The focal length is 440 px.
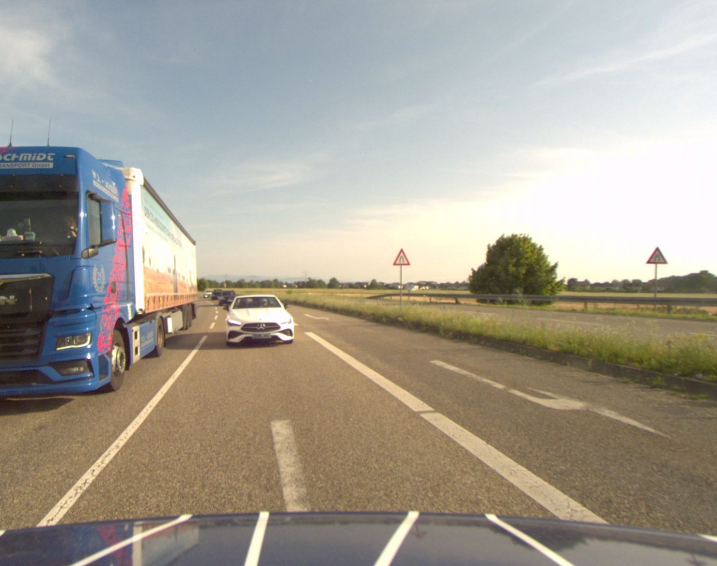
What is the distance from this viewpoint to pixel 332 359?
10.3 metres

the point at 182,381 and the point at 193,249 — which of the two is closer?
the point at 182,381

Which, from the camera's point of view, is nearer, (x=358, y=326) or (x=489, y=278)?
(x=358, y=326)

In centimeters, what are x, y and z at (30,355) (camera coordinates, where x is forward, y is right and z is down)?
(478, -410, 91)

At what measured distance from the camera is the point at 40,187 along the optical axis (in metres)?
5.02

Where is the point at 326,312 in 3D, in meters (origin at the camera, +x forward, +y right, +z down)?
(27.76, -2.18, 1.87)

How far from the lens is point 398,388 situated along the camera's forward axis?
7477 millimetres

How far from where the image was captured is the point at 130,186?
305 inches

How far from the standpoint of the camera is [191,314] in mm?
17728

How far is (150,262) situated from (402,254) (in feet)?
40.3

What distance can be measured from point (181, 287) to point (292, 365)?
674 centimetres

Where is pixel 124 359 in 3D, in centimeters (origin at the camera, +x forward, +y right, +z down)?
(692, -403, 132)

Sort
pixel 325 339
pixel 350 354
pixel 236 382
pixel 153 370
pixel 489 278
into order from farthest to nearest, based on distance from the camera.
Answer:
pixel 489 278, pixel 325 339, pixel 350 354, pixel 153 370, pixel 236 382

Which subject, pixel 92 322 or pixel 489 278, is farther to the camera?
pixel 489 278

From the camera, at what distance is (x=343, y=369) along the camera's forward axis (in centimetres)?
906

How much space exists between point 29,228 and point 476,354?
31.8 feet

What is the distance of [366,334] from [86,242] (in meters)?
11.1

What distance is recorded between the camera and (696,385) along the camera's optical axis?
23.2ft

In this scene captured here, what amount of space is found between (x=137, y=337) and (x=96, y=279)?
2343mm

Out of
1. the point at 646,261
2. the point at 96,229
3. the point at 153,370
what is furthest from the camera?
the point at 646,261

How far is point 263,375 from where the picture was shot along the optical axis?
832 centimetres

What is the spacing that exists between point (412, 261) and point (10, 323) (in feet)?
53.1

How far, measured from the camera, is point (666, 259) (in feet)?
69.9
